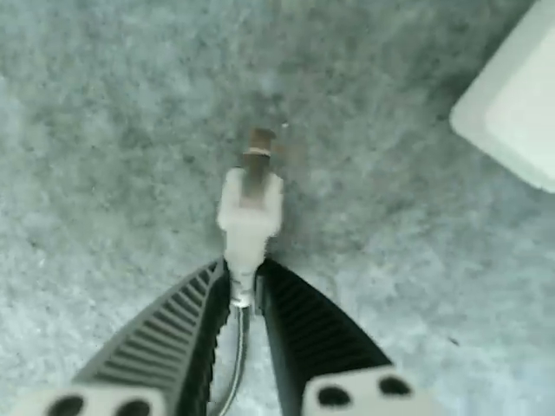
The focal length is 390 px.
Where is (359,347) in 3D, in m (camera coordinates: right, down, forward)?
(0.018, 0.030, 0.085)

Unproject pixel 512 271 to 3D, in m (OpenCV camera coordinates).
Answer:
(0.077, 0.020, 0.128)

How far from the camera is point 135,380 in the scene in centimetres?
7.7

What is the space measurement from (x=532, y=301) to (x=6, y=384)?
0.232 meters

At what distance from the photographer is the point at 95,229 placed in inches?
5.84

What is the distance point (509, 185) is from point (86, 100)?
0.448ft

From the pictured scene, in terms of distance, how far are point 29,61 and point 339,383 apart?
0.135 m

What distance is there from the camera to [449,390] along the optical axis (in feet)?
0.490

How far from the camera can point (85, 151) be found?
0.137 meters

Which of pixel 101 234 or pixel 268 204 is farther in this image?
pixel 101 234

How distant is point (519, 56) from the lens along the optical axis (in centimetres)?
9.5

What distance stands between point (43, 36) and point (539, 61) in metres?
0.142

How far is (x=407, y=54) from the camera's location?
0.109m

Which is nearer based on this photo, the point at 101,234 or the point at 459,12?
the point at 459,12

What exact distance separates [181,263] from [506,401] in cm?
13.3

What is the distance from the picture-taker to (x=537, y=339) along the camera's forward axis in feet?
0.446

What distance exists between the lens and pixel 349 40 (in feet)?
0.358

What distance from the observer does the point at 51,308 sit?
0.547ft

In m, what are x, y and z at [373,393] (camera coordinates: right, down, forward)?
(0.017, 0.033, 0.070)

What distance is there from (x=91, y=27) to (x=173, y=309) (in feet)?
0.295

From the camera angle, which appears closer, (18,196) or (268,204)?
(268,204)
